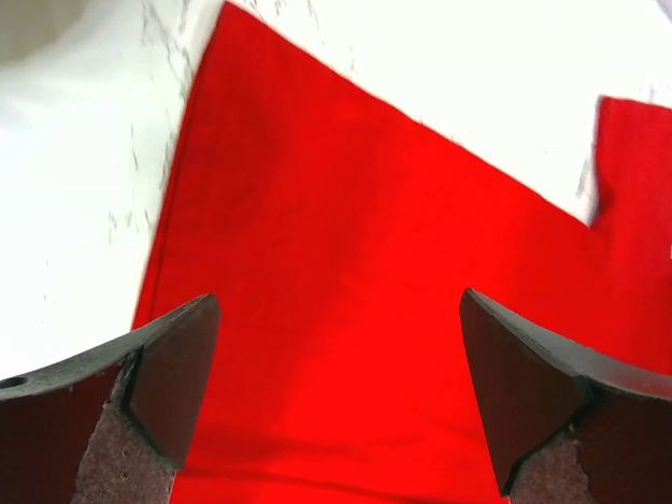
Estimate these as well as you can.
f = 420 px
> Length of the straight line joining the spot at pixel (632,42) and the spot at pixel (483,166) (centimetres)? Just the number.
24
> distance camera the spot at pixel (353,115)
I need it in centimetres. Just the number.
27
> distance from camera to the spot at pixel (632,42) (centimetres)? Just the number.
40
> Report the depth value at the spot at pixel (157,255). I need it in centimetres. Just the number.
22
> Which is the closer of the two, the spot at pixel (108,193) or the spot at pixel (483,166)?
spot at pixel (108,193)
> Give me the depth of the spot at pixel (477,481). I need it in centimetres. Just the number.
35
